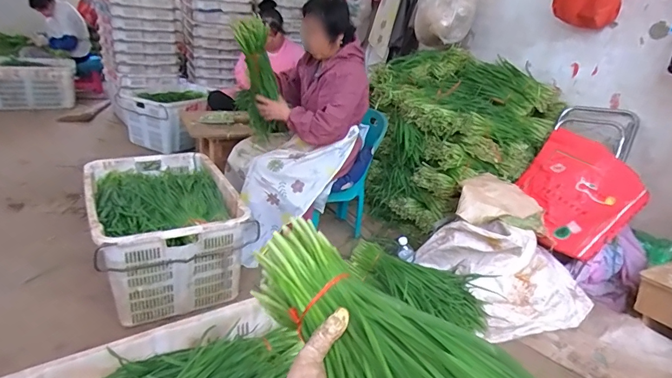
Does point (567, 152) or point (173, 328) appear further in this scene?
point (567, 152)

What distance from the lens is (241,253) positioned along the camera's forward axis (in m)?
1.44

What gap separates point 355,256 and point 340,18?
0.94m

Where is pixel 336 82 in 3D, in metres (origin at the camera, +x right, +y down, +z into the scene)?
(0.001, -0.424, 1.667)

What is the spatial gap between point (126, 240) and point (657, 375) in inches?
68.05

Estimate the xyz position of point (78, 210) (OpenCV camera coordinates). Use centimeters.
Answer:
(-122.8, 10.2, 199.0)

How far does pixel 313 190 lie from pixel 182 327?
0.86 meters

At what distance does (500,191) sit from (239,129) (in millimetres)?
1289

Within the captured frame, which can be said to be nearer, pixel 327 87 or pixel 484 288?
pixel 484 288

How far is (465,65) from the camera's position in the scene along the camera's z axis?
2316mm

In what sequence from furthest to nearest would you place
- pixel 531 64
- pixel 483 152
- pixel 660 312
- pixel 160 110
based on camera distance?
pixel 160 110 → pixel 531 64 → pixel 483 152 → pixel 660 312

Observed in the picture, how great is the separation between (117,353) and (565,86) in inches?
86.19

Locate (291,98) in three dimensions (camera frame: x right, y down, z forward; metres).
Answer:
(-0.206, -0.415, 1.927)

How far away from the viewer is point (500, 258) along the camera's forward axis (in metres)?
1.47

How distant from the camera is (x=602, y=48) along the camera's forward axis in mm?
1945

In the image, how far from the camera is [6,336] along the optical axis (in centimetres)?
130.4

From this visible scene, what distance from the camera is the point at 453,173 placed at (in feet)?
6.25

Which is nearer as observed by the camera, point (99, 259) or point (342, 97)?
point (99, 259)

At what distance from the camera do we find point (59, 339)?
1.27 metres

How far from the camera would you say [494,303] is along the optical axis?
1.49 m

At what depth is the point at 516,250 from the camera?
1.41 meters

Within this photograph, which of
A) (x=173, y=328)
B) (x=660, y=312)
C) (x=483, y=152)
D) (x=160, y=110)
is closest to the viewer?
(x=173, y=328)

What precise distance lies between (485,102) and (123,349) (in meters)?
1.95
